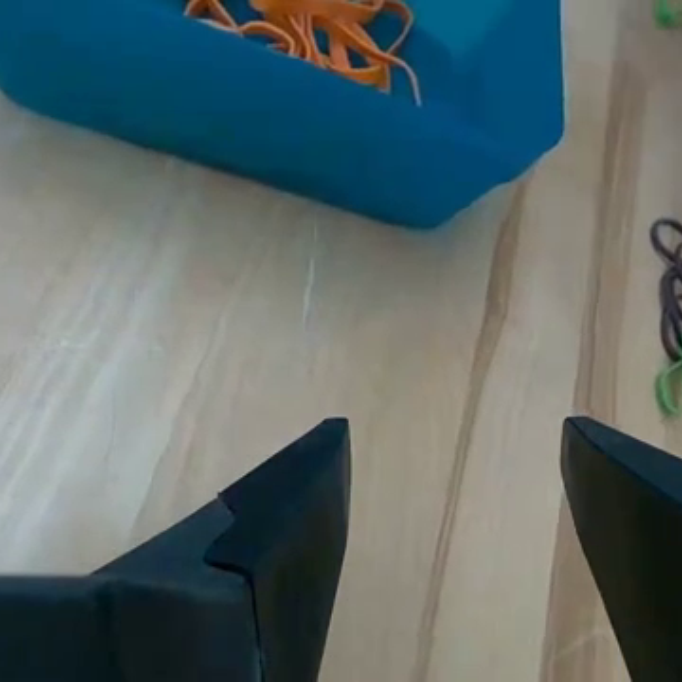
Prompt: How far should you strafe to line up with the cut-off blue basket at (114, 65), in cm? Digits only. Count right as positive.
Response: -9.0

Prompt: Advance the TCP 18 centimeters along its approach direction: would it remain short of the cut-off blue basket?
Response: No.

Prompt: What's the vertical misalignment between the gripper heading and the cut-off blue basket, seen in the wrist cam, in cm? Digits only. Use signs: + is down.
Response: -7.1

